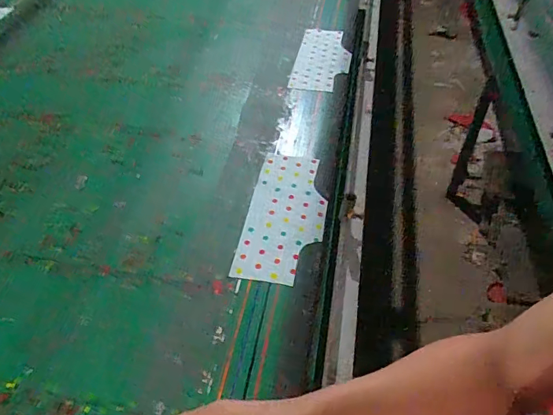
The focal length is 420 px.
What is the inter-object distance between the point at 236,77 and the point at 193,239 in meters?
0.515

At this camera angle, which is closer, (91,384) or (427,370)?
(427,370)

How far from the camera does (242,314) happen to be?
0.615m

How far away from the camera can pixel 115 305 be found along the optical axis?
62.5cm

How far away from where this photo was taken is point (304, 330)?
0.604 m

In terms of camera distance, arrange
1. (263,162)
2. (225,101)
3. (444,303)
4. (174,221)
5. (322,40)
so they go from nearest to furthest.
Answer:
(444,303), (174,221), (263,162), (225,101), (322,40)

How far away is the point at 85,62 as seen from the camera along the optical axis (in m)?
1.351

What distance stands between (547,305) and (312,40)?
0.861 metres

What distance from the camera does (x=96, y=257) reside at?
68.5 cm

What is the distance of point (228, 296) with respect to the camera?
635mm

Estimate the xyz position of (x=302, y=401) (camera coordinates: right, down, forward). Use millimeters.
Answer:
(26, 191, 408)

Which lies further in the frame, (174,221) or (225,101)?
(225,101)

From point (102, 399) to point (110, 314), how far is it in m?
0.118

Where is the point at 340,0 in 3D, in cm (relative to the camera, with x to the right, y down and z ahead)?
(19.6, -63.4, 127.1)

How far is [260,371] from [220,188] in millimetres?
336

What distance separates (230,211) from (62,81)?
961mm

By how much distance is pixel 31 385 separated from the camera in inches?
22.01

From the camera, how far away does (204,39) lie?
107.4 centimetres

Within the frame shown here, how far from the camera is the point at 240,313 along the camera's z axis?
0.617 meters

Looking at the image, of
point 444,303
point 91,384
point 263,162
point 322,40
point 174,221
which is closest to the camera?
point 91,384

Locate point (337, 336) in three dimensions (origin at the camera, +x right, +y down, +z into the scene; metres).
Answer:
(0.089, 0.186, 0.601)

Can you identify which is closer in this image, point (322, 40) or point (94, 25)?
point (322, 40)

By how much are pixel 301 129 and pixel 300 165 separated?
9.9cm
